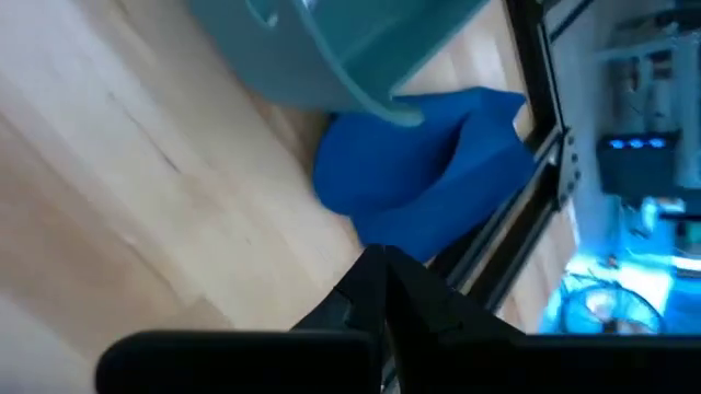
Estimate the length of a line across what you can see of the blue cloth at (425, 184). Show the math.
Physical span: about 10.9 cm
Opposite edges: (410, 96), (438, 253)
Apparent span = sqrt((438 - 410)^2 + (253 - 96)^2) = 159 px
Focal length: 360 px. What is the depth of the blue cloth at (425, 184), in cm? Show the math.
Distance from the camera = focal length * physical span / apparent span = 360 * 10.9 / 159 = 24.7 cm
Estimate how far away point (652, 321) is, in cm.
239.4
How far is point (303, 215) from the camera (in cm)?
18.6
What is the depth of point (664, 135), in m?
2.717
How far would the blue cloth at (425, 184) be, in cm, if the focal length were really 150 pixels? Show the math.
Distance from the camera = focal length * physical span / apparent span = 150 * 10.9 / 159 = 10.3 cm
